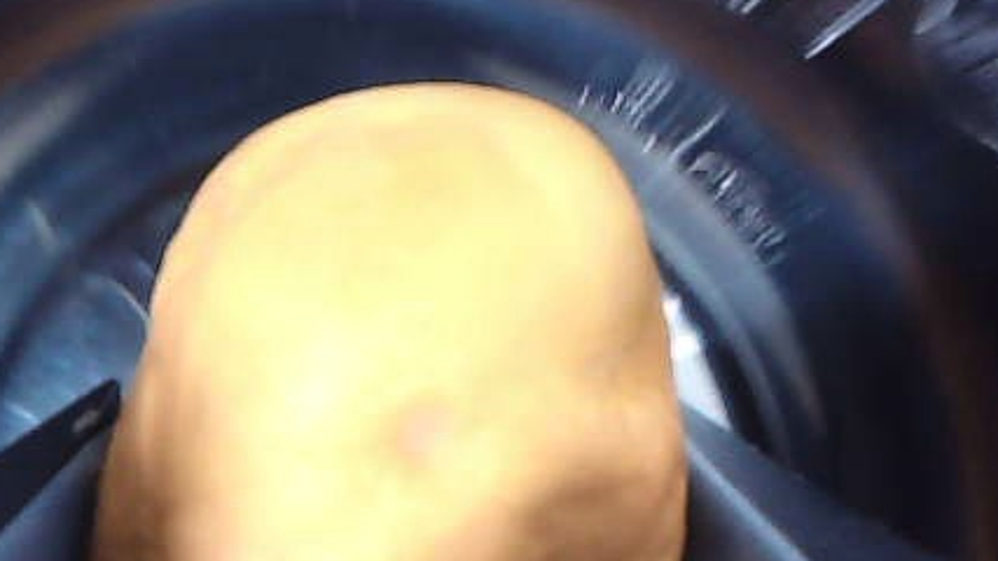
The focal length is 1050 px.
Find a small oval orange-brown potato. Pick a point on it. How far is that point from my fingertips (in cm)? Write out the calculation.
Where the fingertips would meet: pixel (377, 408), depth ≈ 13.4 cm
Small oval orange-brown potato: pixel (393, 459), depth ≈ 8.3 cm
Ahead = object depth - fingertip depth = 8.3 - 13.4 = -5.1 cm
Right of the fingertips ≈ 0.1 cm
Down from the fingertips ≈ -0.6 cm
Total distance = √(ahead² + right² + down²) = √((-5.1)² + 0.1² + (-0.6)²) = 5.1 cm
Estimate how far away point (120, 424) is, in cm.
10.6
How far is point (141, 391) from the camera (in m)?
0.10
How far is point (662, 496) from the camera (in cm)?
9.8
